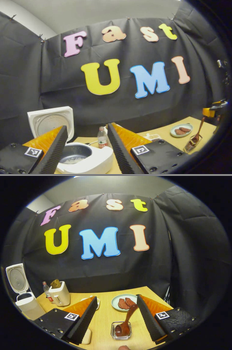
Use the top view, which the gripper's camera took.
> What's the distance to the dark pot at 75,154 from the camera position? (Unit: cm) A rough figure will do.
45 cm
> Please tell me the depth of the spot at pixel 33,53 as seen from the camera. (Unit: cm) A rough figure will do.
78 cm
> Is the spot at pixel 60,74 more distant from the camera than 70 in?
no
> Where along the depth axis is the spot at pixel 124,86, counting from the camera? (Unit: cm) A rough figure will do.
89 cm
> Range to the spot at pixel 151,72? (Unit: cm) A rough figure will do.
91 cm
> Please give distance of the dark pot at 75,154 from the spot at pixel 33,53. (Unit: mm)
1302 mm
